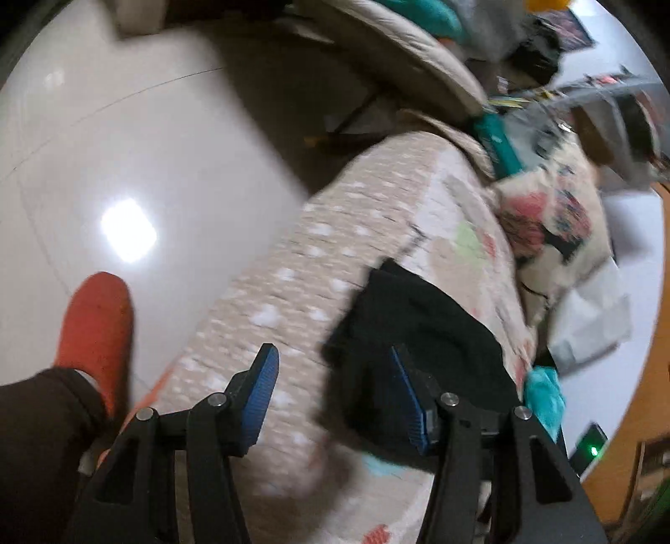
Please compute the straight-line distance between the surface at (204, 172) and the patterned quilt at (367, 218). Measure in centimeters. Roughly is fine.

That's roughly 40 cm.

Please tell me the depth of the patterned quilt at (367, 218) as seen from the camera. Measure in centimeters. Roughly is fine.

The patterned quilt at (367, 218) sits about 23 cm away.

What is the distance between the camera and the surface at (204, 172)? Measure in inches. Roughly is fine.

About 18 in.

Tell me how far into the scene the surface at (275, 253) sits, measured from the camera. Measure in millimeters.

The depth is 195 mm.

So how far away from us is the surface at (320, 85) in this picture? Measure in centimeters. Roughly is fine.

I'd estimate 74 cm.

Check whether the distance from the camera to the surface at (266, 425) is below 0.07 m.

nope

